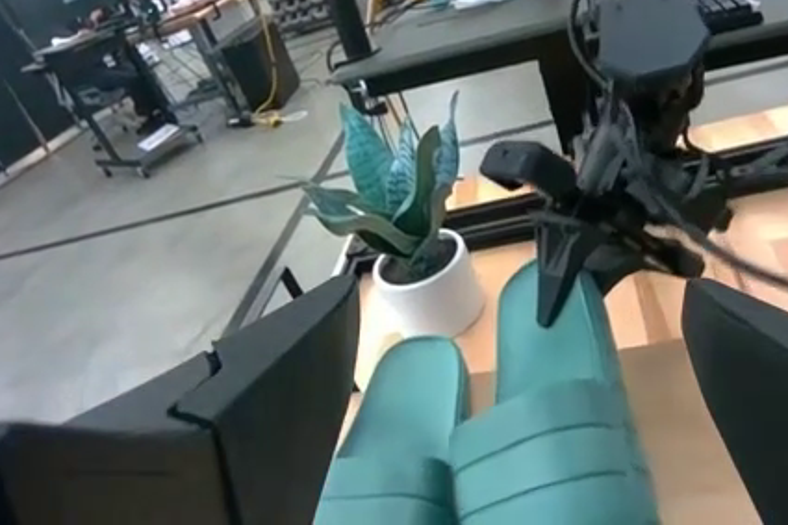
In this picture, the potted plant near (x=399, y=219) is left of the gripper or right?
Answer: left
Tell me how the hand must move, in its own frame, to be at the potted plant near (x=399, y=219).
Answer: 7.2cm left, 14.1cm down and 38.7cm forward
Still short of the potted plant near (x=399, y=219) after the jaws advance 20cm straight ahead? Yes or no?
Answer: Yes
